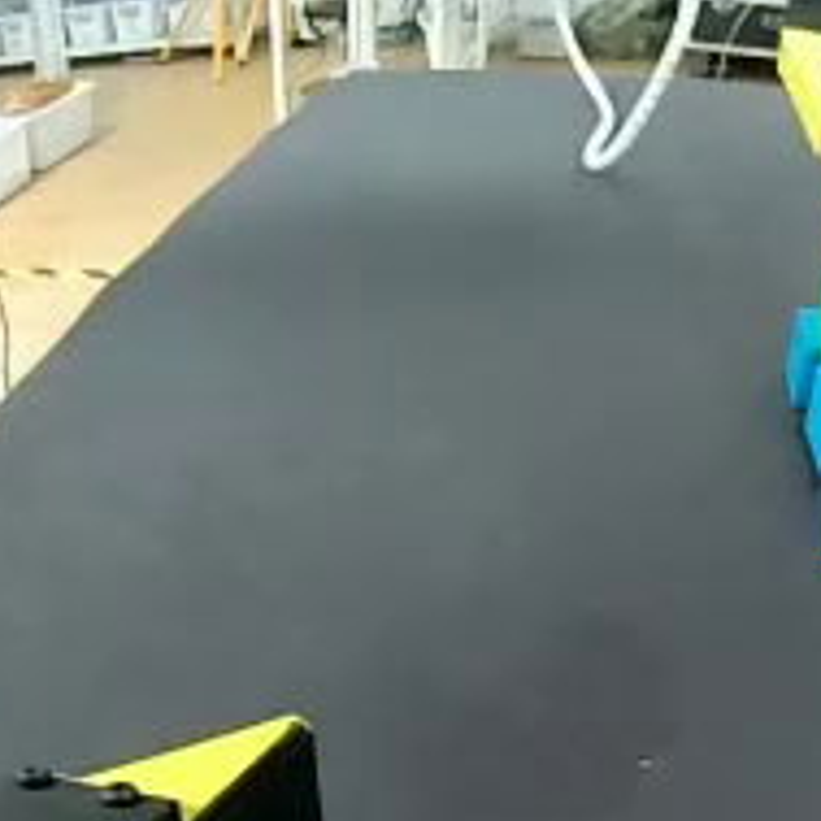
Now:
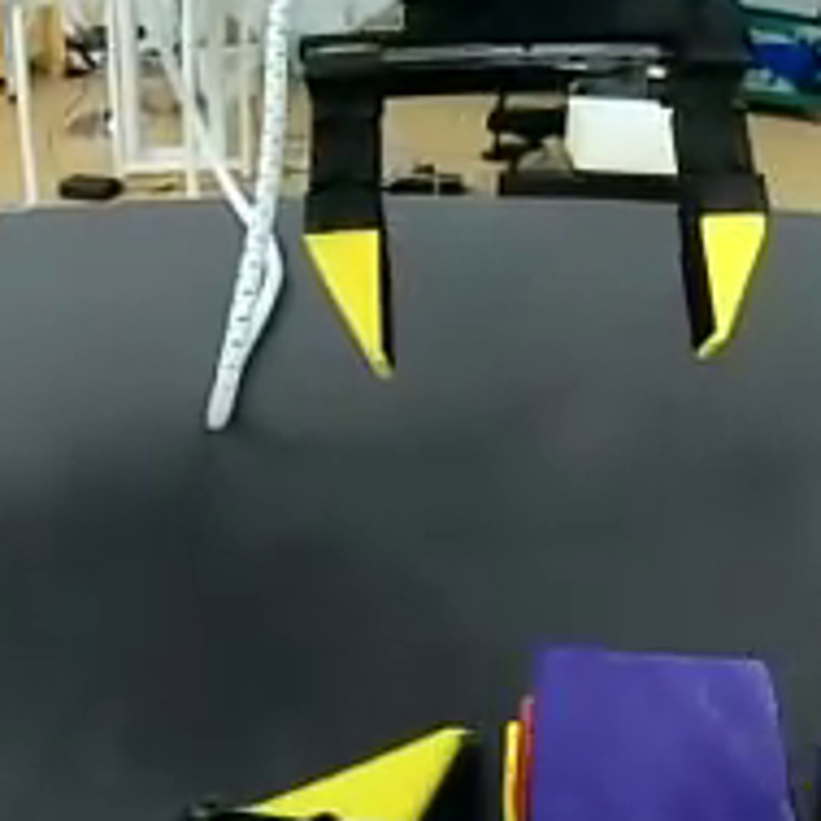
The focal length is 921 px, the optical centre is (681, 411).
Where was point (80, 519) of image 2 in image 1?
[491, 210]
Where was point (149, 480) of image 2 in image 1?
[540, 196]
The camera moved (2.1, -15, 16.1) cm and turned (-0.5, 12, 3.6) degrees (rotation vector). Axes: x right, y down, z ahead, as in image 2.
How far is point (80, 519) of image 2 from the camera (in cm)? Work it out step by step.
Same point in image 1: (491, 210)
Lens distortion: too large to triangulate
Depth ≈ 30.5 cm
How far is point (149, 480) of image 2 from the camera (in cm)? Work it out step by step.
Same point in image 1: (540, 196)
Lens distortion: too large to triangulate
Depth ≈ 33.2 cm
